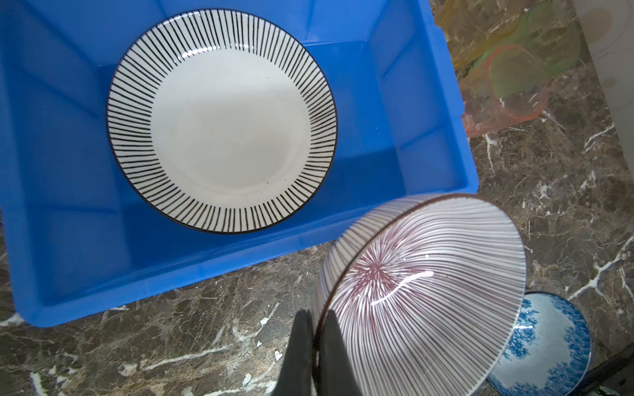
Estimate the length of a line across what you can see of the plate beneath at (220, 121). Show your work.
Real size ≈ 20.2 cm
Edge pixels: (107, 121), (337, 121)
Size in the image = 337 − 107 = 230 px
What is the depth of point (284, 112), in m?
0.26
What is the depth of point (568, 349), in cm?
24.3
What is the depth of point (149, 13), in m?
0.21
